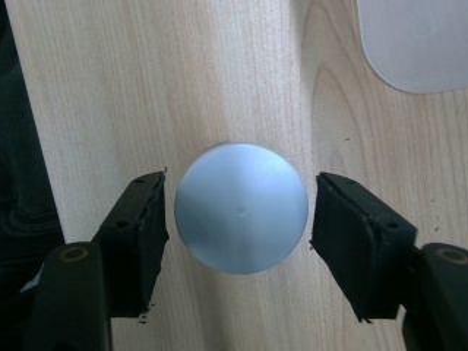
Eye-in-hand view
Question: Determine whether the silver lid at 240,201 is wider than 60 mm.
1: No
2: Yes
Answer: 1: No

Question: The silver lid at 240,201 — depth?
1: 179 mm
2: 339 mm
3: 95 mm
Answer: 3: 95 mm

